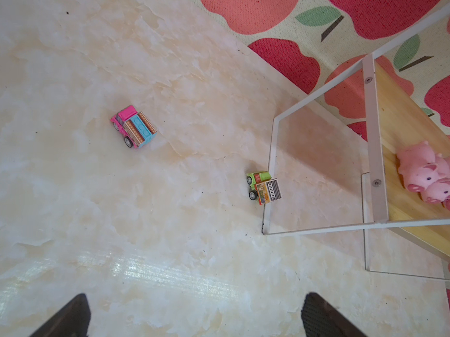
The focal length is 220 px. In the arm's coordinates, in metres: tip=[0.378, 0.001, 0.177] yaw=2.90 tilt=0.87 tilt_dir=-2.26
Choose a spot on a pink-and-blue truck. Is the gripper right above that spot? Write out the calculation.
Pink-and-blue truck: pixel (130, 121)
Going straight down, the gripper lands at: (123, 271)
Gap right in the picture ≈ -0.012 m (as if seen from straight overhead; perspective puts the point's pixel right of the landing spot)
Gap up in the picture ≈ 0.148 m
Picture right, in the arm's axes = (cos(yaw), sin(yaw)) = (cos(2.90), sin(2.90)) = (-0.971, 0.239)
Picture up, in the arm's axes = (-sin(yaw), cos(yaw)) = (-0.239, -0.971)
Move = gap right · picture right + gap up · picture up = -0.012 · (-0.971, 0.239) + 0.148 · (-0.239, -0.971) = (-0.024, -0.147) m
Target = tip + move = (0.378, 0.001) + (-0.024, -0.147) = (0.354, -0.146) m
Length of the move = √((-0.024)² + (-0.147)²) = 0.149 m
Lined up (within 0.02 m)? 0.149 ≥ 0.02, so no
